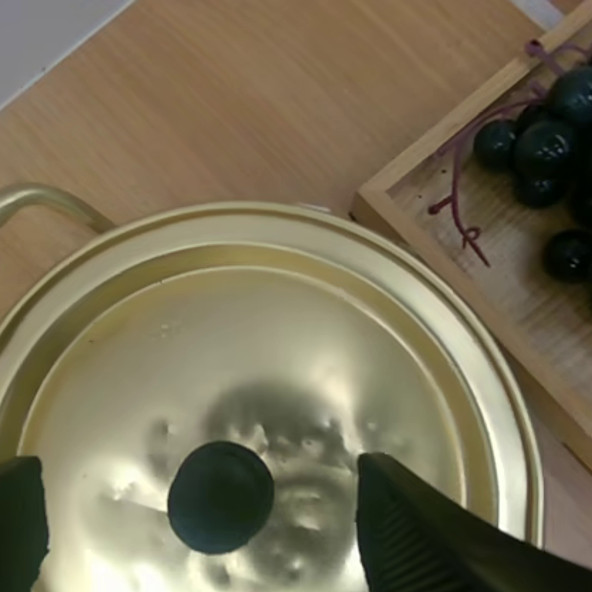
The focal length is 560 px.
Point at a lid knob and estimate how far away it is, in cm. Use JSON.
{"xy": [220, 496], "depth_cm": 13.1}
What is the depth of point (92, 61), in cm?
26.0
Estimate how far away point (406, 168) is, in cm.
21.9
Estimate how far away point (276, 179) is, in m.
0.247
